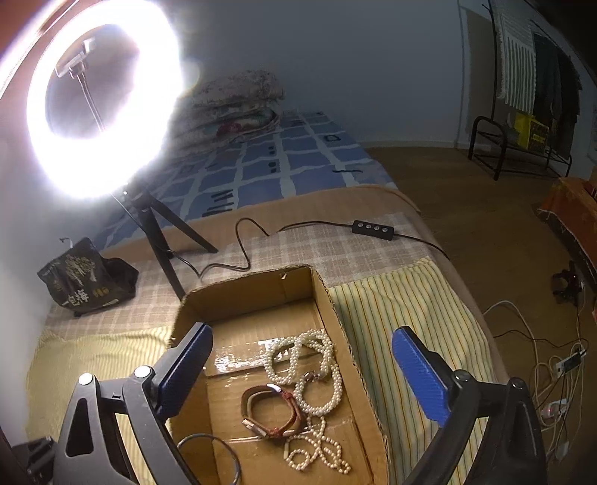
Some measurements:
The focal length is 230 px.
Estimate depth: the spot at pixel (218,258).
Looking through the camera, the spot at pixel (218,258) is about 38.5 cm away.
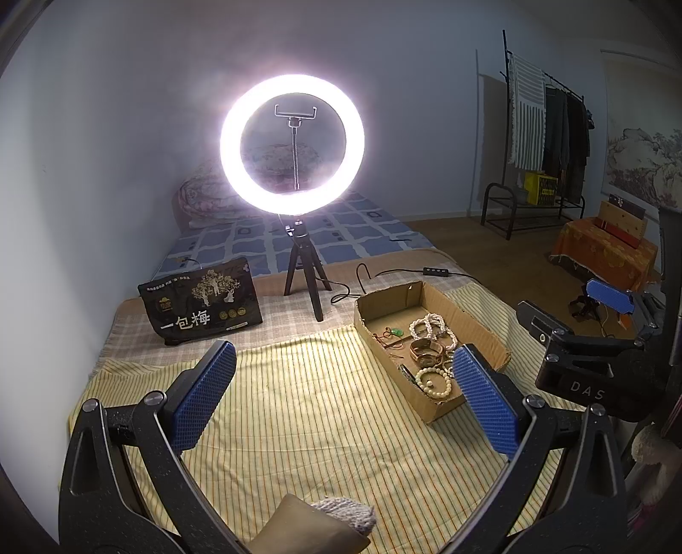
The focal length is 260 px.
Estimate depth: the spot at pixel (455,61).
Looking through the camera, the spot at pixel (455,61) is about 146.8 cm away.
